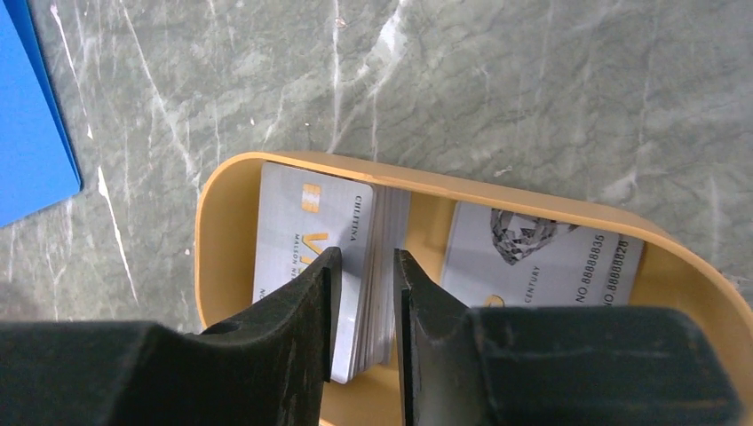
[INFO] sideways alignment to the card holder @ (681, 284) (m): right 0.101
